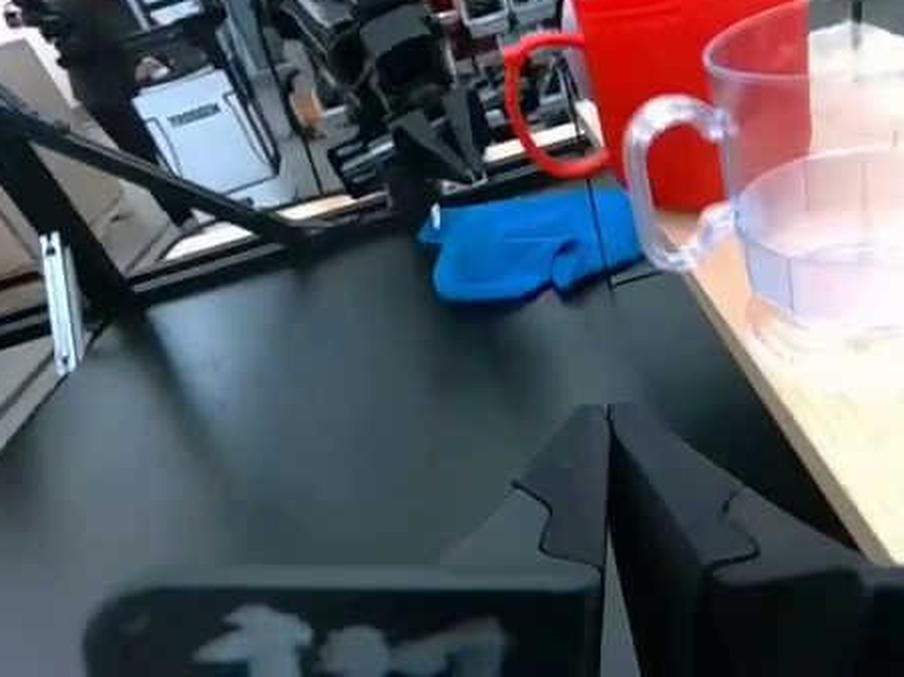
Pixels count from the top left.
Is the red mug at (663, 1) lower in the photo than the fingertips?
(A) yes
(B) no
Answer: (B) no
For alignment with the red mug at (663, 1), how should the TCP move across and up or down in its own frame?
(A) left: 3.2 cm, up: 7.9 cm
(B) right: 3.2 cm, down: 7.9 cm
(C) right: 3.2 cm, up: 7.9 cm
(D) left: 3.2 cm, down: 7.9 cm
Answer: (C) right: 3.2 cm, up: 7.9 cm
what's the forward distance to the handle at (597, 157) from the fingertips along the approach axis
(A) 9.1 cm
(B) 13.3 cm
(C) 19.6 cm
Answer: (C) 19.6 cm
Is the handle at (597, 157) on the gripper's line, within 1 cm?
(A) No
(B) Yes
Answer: (A) No
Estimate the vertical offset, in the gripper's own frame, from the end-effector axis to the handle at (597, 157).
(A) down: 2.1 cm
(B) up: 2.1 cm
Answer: (B) up: 2.1 cm
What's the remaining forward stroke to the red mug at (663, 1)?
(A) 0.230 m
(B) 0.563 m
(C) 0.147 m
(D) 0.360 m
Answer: (C) 0.147 m
